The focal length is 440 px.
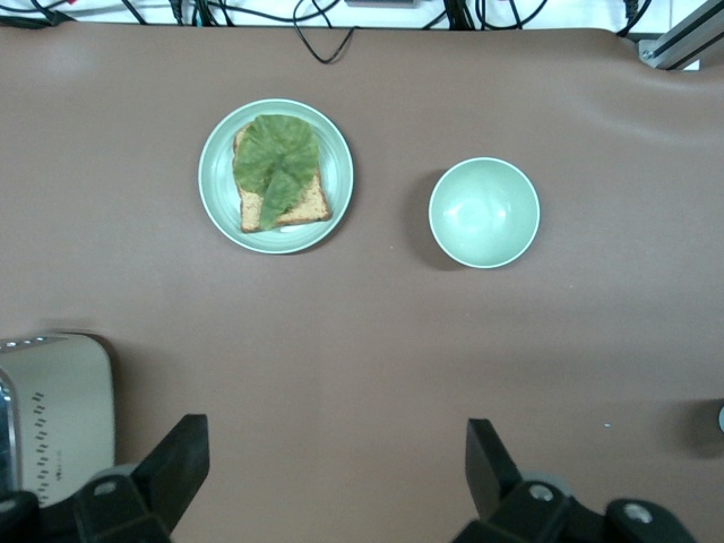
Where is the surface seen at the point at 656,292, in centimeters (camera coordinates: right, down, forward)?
(39.3, 2.2, 58.7)

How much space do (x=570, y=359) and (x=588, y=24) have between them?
451 millimetres

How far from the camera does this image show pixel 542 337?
58.7 cm

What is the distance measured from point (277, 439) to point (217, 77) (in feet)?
1.615

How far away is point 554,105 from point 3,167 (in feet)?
2.442

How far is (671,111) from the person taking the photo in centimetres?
58.5

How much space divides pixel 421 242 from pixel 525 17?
333 millimetres

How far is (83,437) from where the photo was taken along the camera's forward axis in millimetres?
508

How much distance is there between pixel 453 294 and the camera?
587mm

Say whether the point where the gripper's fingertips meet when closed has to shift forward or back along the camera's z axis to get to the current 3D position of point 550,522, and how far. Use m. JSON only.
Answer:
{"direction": "back", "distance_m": 0.069}

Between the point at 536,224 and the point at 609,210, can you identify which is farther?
the point at 609,210

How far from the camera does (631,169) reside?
1.922 feet

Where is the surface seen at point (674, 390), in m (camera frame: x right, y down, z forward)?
(0.418, 0.155, 0.588)

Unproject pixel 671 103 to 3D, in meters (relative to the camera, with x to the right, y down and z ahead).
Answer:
(0.412, -0.233, 0.585)

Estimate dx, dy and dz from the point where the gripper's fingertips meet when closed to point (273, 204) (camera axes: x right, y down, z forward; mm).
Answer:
(-105, -152, 381)

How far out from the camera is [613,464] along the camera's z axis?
0.588m

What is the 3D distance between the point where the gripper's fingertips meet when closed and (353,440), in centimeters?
45.3

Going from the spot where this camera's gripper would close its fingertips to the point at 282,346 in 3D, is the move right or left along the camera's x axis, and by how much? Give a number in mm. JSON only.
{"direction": "left", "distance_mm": 101}

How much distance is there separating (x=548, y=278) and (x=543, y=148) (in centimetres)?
17.5

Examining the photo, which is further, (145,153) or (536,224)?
(145,153)

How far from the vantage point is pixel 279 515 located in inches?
23.20

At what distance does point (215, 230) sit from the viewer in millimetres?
586

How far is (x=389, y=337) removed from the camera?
1.927ft

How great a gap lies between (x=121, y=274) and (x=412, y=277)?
1.281 feet

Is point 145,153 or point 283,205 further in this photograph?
point 145,153
